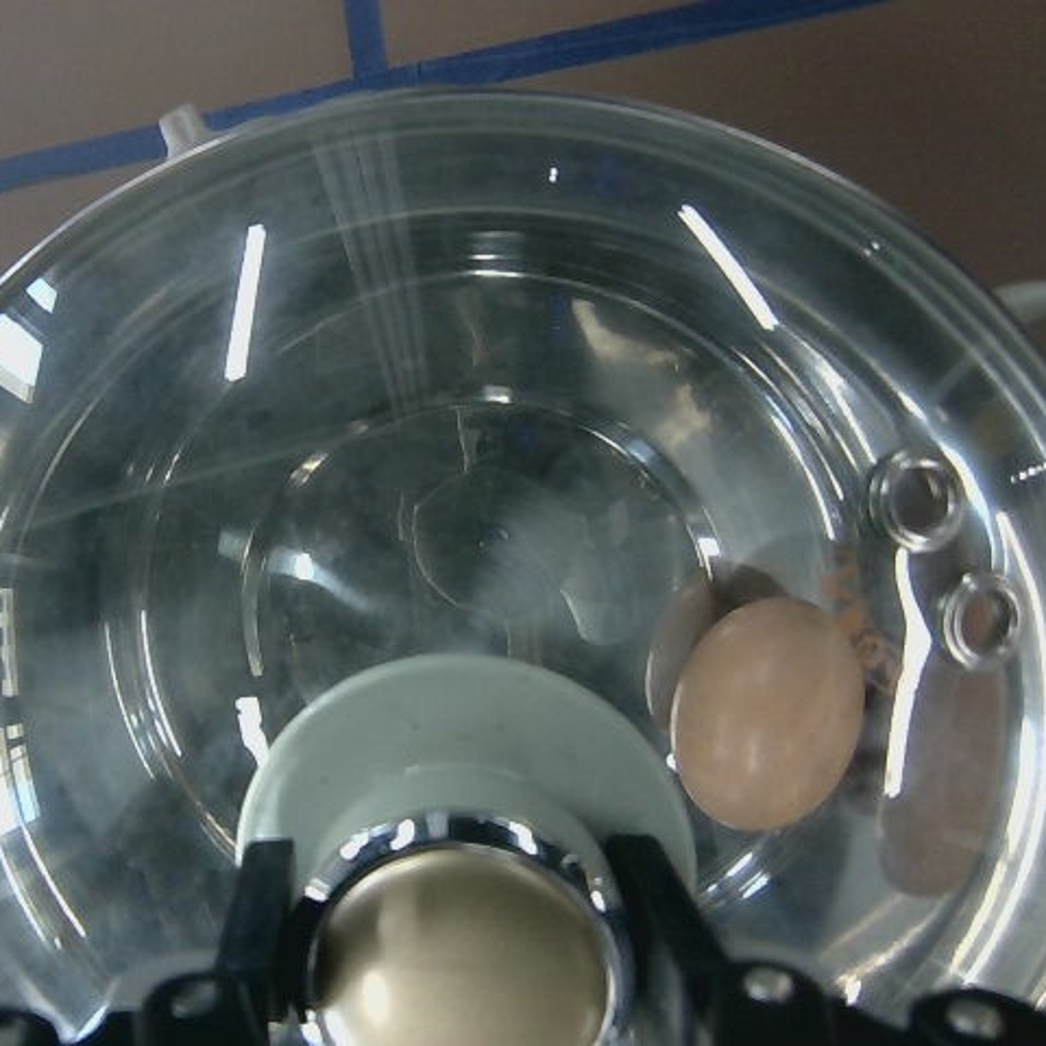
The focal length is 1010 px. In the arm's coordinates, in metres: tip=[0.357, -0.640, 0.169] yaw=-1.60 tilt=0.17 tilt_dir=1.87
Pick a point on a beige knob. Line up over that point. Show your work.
Beige knob: at (452, 946)
Going straight down, the gripper lands at: (449, 894)
Offset right in the image ≈ 0.003 m
Offset up in the image ≈ 0.008 m (measured parallel to the ground, though from here the point appears below the landing spot)
Image right, in the arm's axes = (cos(yaw), sin(yaw)) = (cos(-1.60), sin(-1.60)) = (-0.029, -1.000)
Image up, in the arm's axes = (-sin(yaw), cos(yaw)) = (1.000, -0.029)
Move = offset right × image right + offset up × image up = 0.003 × (-0.029, -1.000) + 0.008 × (1.000, -0.029) = (0.008, -0.003) m
Target = tip + move = (0.357, -0.640) + (0.008, -0.003) = (0.365, -0.643) m
Distance to move = √(0.008² + (-0.003)²) = 0.009 m
Already lined up (within 0.02 m)? 0.009 < 0.02, so yes
